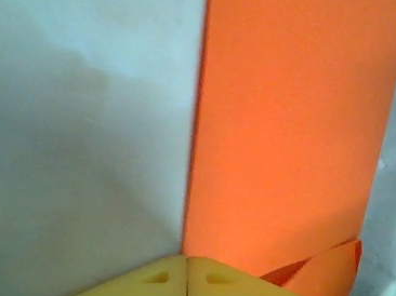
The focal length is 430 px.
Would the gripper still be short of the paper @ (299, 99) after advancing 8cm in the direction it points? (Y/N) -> N
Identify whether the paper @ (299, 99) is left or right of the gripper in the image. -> right
